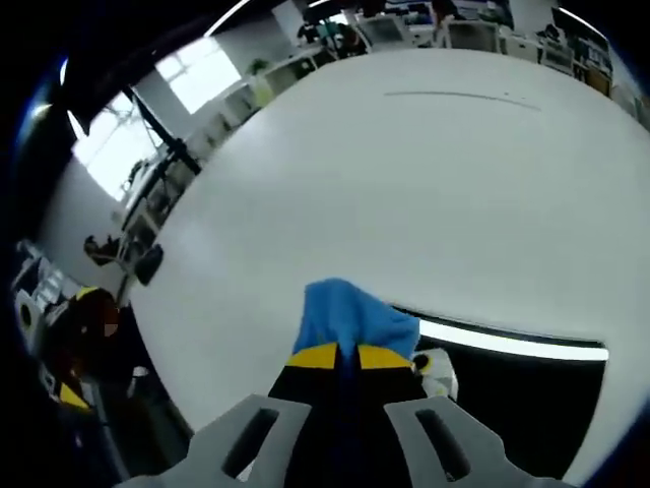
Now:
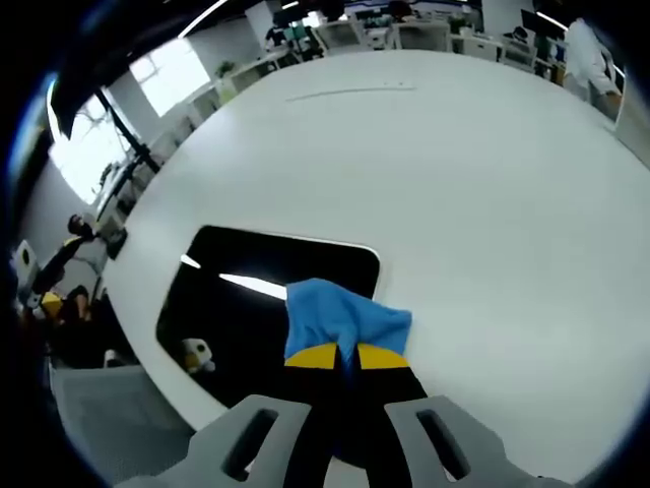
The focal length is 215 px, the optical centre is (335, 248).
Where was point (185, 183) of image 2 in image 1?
[258, 194]
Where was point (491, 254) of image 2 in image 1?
out of view
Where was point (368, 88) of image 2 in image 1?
[491, 99]
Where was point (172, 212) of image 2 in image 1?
[245, 243]
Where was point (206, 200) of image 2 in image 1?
[326, 237]
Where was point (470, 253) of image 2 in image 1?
out of view
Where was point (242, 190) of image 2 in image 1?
[409, 233]
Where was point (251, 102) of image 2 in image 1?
[323, 92]
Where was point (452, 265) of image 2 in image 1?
out of view
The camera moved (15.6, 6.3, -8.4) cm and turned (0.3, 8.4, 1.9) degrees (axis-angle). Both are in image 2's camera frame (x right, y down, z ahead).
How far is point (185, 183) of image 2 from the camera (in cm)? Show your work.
Same point in image 1: (258, 194)
Lens distortion: too large to triangulate
Depth ~ 34.5 cm
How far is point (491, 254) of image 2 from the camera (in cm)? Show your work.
Same point in image 1: out of view, so can't triangulate
Depth ~ 13.7 cm
